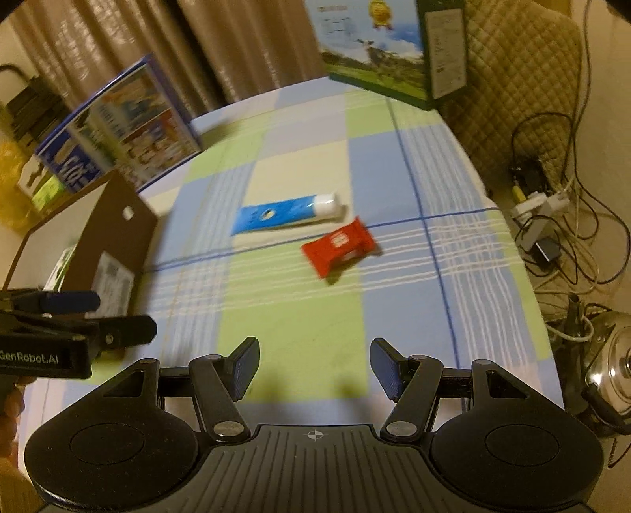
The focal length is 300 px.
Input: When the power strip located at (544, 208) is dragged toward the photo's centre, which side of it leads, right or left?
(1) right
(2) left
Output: 2
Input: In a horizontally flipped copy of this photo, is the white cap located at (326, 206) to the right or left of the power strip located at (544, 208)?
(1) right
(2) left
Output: 1
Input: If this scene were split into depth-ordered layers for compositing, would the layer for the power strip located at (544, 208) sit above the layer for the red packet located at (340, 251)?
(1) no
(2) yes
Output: 1
